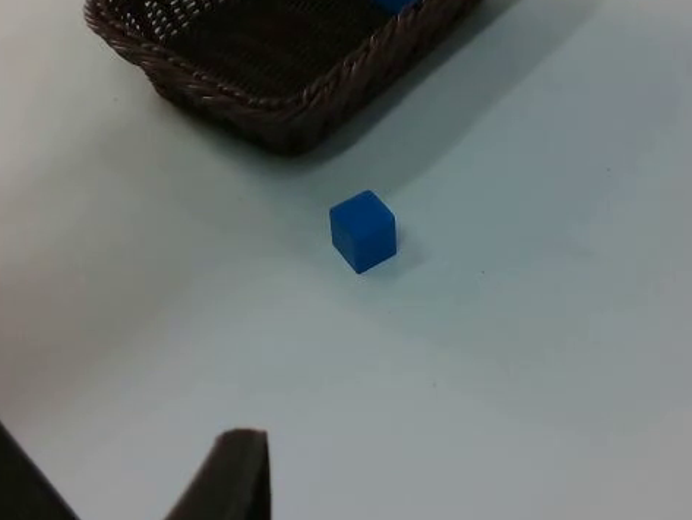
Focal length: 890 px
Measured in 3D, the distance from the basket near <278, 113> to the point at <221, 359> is 14.2 cm.
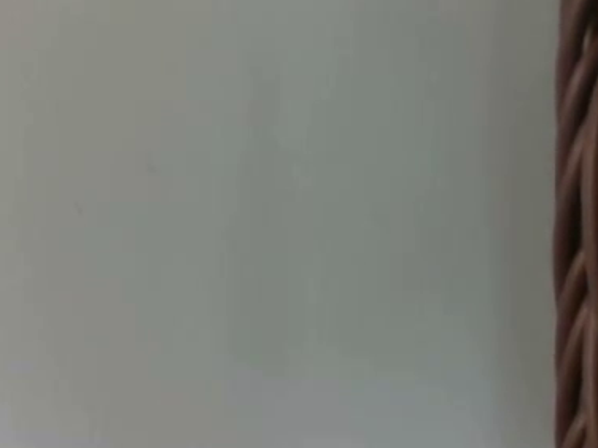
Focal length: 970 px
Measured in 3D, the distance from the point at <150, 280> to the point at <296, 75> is 6.7 cm.
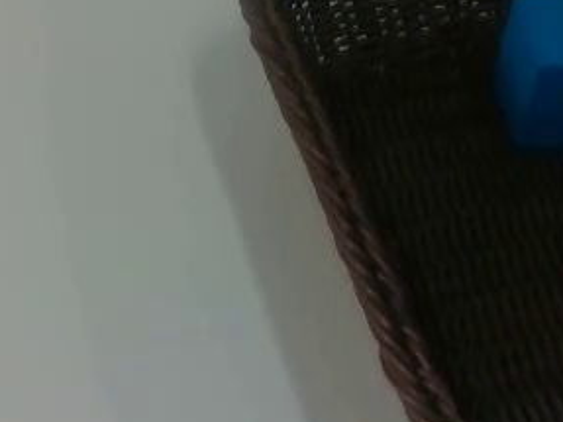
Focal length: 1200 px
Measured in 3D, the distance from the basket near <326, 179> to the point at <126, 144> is 14.6 cm.
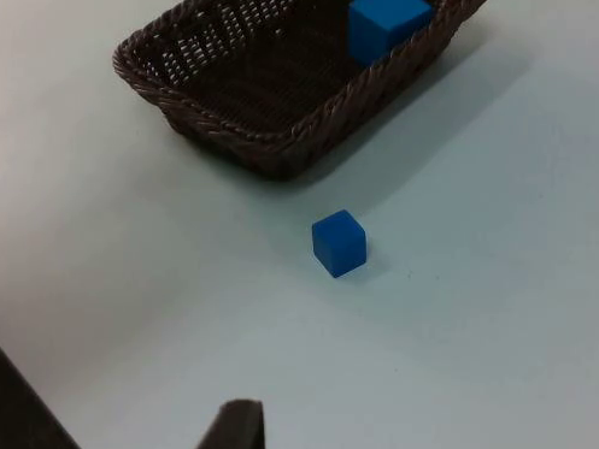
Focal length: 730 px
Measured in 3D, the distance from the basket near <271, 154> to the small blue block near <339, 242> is 7.9 cm.
